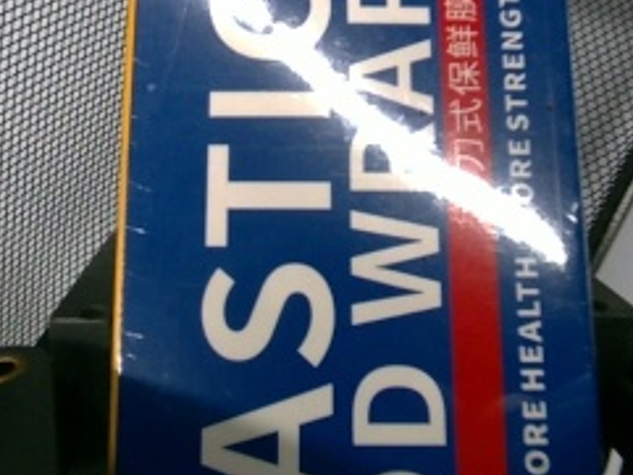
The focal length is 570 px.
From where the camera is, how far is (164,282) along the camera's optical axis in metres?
0.069

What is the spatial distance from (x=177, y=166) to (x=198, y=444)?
3.4 centimetres

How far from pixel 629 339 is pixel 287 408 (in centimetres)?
4.6

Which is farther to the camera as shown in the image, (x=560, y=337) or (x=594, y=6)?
(x=594, y=6)

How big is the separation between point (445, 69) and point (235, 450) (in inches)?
2.05

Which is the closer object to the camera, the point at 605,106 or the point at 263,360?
the point at 263,360

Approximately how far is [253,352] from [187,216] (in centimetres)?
1.8

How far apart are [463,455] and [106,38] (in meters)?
0.287

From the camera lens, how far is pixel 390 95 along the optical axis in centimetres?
6.9

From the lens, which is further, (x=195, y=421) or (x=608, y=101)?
(x=608, y=101)

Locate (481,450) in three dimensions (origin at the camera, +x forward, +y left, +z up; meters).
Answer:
(0.068, -0.019, -0.024)

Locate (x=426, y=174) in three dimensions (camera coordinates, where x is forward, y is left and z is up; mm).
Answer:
(68, -13, 7)

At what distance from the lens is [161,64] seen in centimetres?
7.0

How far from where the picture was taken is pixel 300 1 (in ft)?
0.230

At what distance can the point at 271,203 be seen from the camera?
6.8cm

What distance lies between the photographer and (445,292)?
6.9 cm

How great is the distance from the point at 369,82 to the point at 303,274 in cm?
2.4

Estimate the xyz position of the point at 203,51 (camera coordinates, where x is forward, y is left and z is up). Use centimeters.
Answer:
(7.0, 1.4, 2.3)

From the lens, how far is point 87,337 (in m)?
0.074

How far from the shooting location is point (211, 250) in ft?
0.225

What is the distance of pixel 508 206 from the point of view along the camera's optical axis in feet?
0.227
